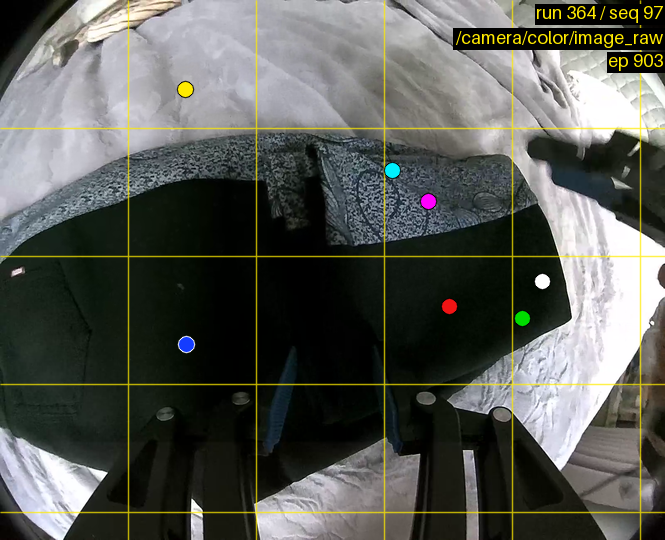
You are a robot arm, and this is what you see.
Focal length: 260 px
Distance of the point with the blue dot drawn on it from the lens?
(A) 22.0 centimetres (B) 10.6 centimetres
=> (B)
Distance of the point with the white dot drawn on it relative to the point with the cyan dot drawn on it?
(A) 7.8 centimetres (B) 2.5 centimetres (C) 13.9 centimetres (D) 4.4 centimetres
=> (C)
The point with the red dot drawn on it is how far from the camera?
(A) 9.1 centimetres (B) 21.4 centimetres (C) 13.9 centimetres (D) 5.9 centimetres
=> (C)
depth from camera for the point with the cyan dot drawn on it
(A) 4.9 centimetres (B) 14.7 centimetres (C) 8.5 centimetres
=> (B)
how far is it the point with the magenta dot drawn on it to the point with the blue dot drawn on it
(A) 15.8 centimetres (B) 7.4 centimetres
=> (A)
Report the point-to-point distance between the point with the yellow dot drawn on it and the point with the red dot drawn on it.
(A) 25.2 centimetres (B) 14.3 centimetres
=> (A)
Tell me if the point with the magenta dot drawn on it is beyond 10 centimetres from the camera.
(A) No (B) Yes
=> (B)
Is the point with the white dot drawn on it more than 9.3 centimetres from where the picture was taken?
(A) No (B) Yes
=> (B)
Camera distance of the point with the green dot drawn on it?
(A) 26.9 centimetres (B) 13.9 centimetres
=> (B)
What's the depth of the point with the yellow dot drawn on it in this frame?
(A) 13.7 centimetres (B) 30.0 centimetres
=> (A)
